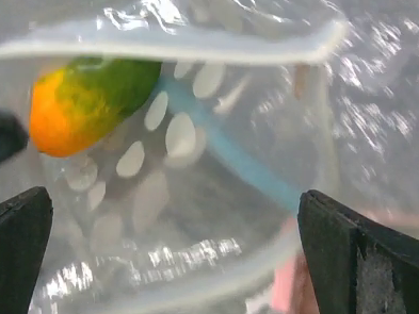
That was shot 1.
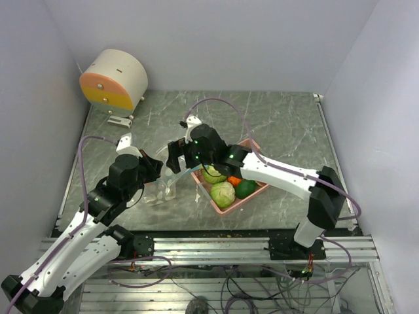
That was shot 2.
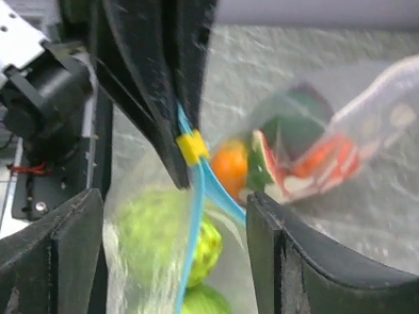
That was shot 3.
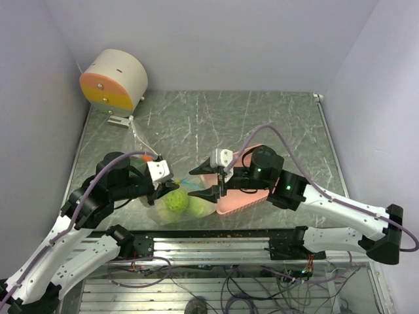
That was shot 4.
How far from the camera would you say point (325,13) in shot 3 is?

around 0.743 metres

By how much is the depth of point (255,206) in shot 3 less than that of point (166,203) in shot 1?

0.221 metres

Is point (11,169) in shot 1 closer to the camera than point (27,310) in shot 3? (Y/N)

N

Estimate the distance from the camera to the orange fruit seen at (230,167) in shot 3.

around 0.452 metres

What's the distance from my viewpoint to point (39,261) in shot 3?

around 0.081 metres

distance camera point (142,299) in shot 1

around 0.350 metres

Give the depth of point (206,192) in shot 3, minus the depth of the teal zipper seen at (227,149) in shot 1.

-0.139 metres

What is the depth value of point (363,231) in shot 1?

around 0.103 metres

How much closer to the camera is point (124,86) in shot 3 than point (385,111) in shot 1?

0.104 metres

